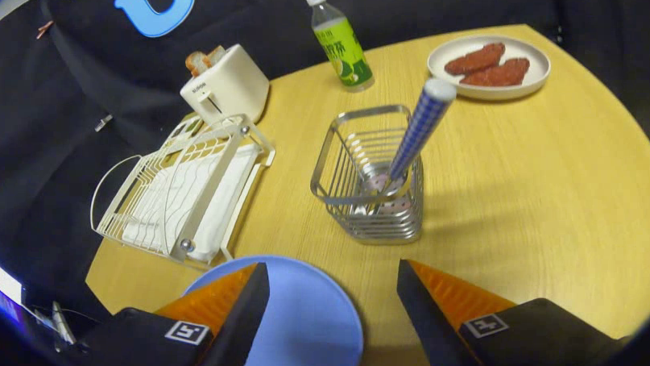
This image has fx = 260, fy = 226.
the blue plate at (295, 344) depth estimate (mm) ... 196
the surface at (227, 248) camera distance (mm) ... 316
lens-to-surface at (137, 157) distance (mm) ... 981
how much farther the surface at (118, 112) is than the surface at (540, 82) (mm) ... 620
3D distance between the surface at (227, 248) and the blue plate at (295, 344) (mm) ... 170
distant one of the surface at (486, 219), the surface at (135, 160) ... surface at (135, 160)
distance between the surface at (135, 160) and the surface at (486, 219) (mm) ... 1275
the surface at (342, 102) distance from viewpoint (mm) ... 441
